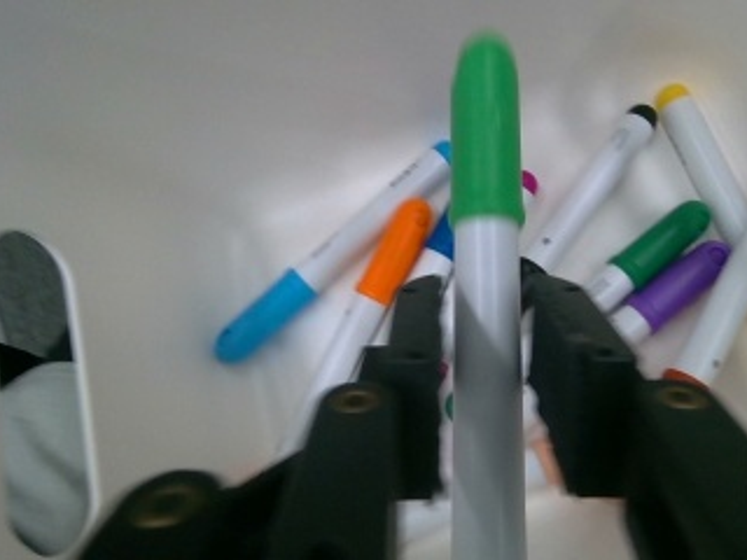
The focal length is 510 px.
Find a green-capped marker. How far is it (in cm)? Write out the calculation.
Location: (668, 239)
Endpoints: (637, 238), (662, 269)
Size in pixels = sqrt((662 - 637)**2 + (269 - 238)**2) = 40 px
True size ~ 1.6 cm
Distance = focal length * true size / size in pixels = 510 * 1.6 / 40 = 20.4 cm
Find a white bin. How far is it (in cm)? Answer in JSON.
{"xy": [180, 131], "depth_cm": 18.2}
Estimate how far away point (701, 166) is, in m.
0.216
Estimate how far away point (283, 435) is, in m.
0.209
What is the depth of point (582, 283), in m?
0.219
